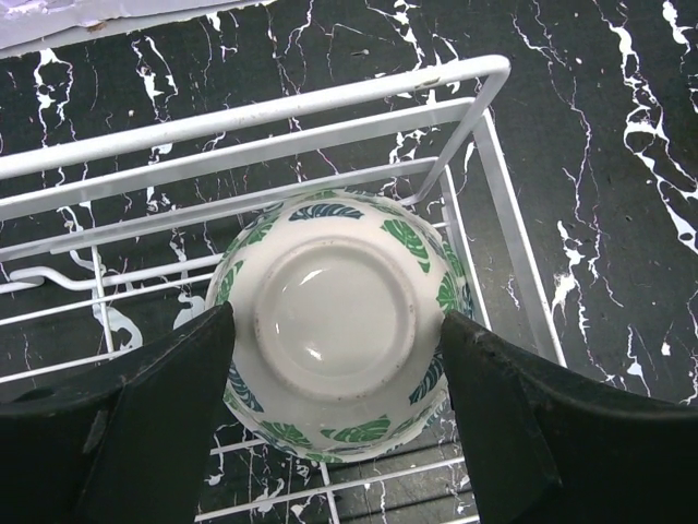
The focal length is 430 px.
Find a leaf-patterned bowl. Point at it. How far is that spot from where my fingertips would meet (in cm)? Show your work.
Where the fingertips would meet: at (336, 319), depth ~ 14.9 cm
Leaf-patterned bowl: at (340, 284), depth ~ 14.2 cm
Forward = object depth - fingertip depth = 14.2 - 14.9 = -0.7 cm
Right of the fingertips ~ 0.2 cm
Down from the fingertips ~ -1.2 cm
Distance = sqrt(forward**2 + right**2 + down**2) = sqrt((-0.7)**2 + 0.2**2 + (-1.2)**2) = 1.4 cm
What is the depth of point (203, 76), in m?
0.257
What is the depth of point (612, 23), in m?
0.259
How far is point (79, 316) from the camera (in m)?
0.241
